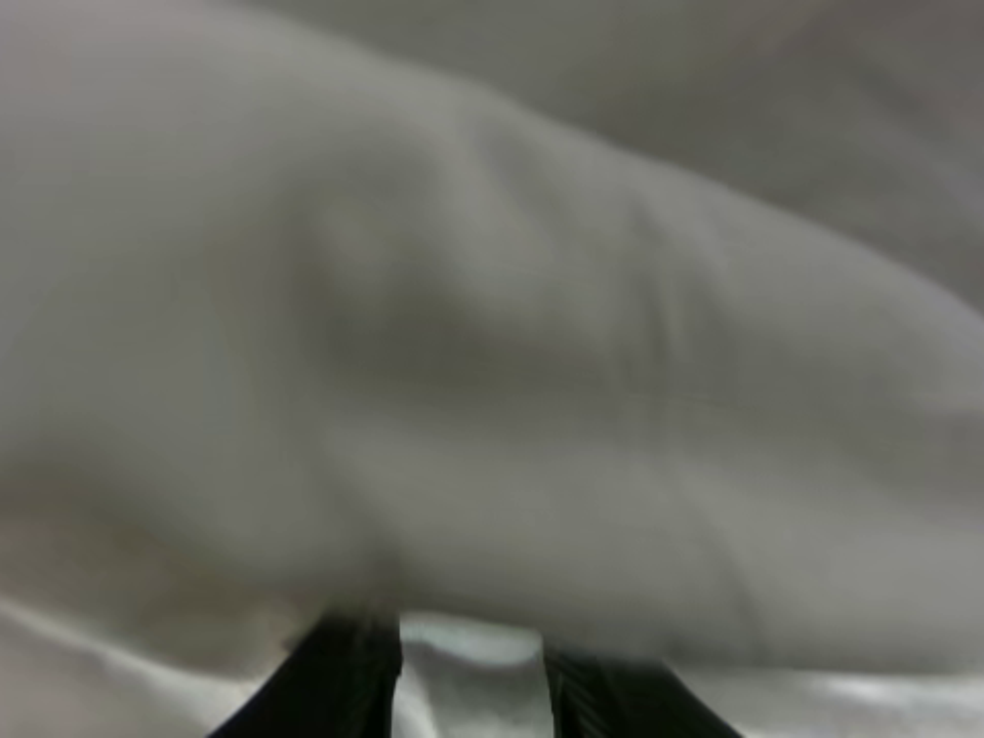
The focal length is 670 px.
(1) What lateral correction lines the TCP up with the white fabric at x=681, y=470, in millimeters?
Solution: 28 to the right
